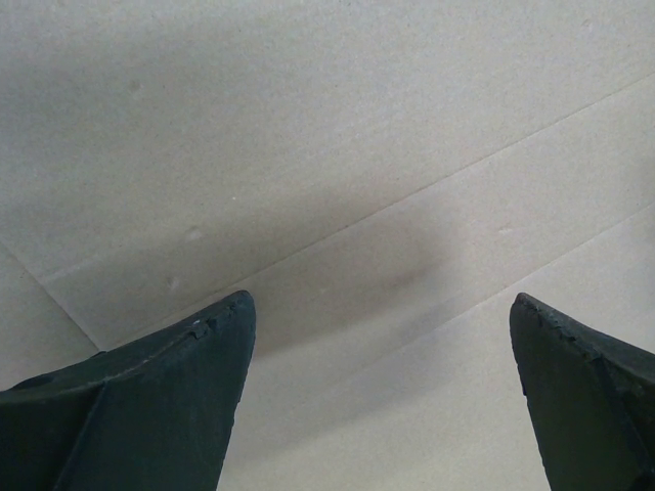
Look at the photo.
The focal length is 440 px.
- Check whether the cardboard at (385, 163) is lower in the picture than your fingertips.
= no
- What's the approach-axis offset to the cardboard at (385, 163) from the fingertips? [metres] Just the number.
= 0.037
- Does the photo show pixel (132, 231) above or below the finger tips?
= above
